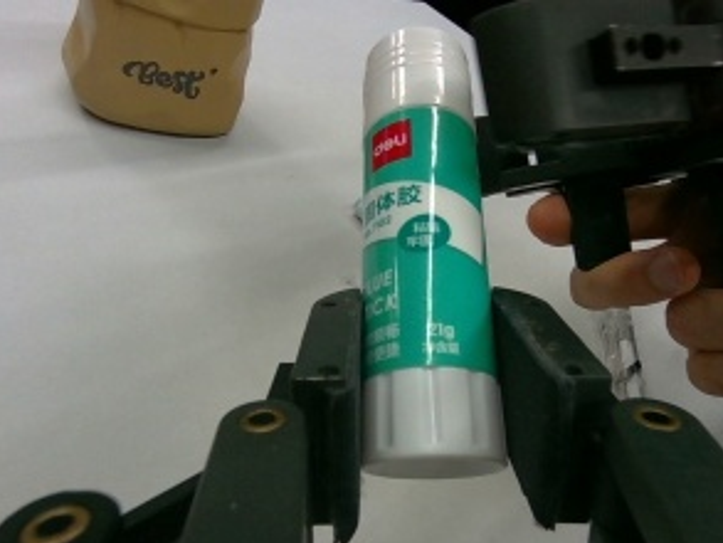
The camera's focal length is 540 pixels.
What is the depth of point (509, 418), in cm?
7.9
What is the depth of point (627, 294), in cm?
16.5
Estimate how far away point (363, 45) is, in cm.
44.4
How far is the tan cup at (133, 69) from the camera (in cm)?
24.0
